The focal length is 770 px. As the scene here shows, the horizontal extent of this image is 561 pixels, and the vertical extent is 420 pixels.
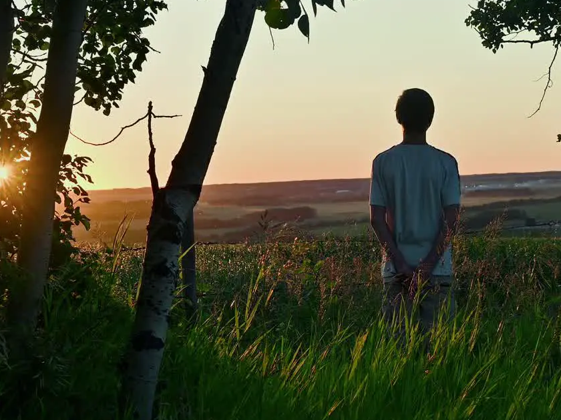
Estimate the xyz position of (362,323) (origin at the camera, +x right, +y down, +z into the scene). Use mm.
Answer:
(678, 945, 6390)

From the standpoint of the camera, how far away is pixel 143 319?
3.20 metres

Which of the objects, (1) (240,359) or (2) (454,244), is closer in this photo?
(1) (240,359)

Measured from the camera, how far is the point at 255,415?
3.44m

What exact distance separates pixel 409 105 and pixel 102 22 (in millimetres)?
2027

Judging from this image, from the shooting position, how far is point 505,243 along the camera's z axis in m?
15.0

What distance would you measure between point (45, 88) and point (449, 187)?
2667 millimetres

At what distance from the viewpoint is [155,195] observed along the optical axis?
127 inches

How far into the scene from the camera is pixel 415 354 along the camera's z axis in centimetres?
468

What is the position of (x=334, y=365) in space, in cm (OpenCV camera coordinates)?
(30, 86, 425)

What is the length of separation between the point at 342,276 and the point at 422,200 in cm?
127

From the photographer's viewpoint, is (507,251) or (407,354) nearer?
(407,354)

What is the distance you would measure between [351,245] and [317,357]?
770 cm

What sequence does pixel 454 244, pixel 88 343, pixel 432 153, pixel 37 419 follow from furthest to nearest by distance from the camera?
pixel 454 244
pixel 432 153
pixel 88 343
pixel 37 419

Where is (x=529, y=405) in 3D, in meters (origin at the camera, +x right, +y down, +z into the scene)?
(1.32, 1.04, 4.11)

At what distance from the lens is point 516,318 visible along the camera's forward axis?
21.9 feet

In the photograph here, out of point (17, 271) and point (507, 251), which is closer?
point (17, 271)

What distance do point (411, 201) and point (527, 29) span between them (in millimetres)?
7756

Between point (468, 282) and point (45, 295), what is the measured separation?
708 cm

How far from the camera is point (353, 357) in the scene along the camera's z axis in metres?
4.29

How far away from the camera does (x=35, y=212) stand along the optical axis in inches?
131

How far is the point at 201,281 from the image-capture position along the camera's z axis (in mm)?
10281

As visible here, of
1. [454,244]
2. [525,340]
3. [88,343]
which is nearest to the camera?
[88,343]
